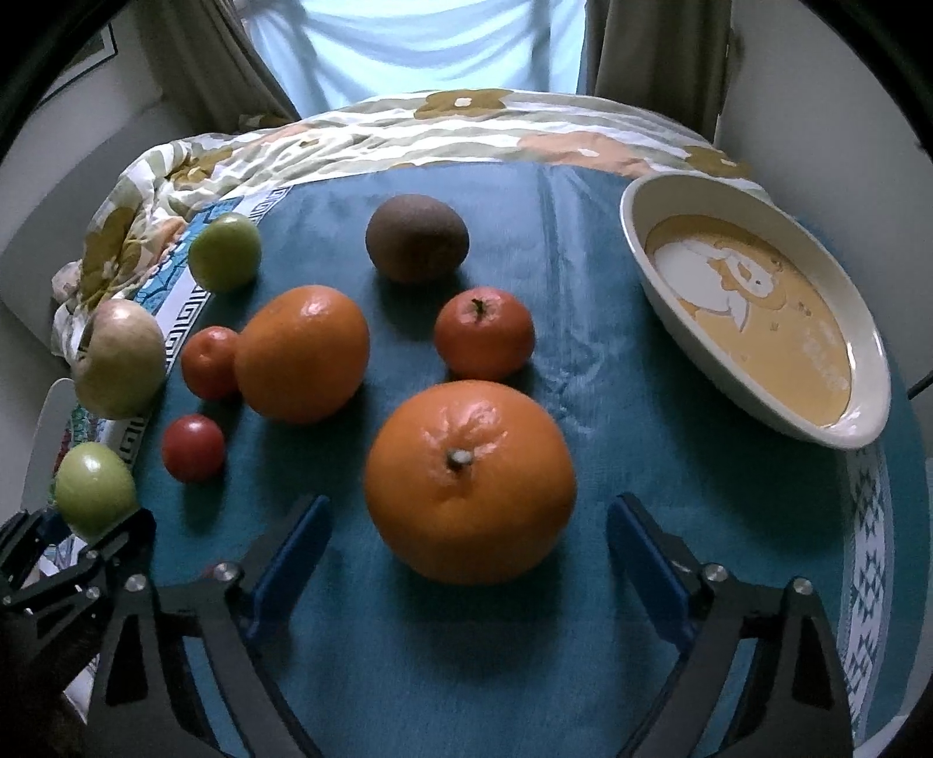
Write the position of the green apple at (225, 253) relative to the camera as x, y, z, in inches, using the axes x forward, y right, z up.
(6.3, -5.5, 3.3)

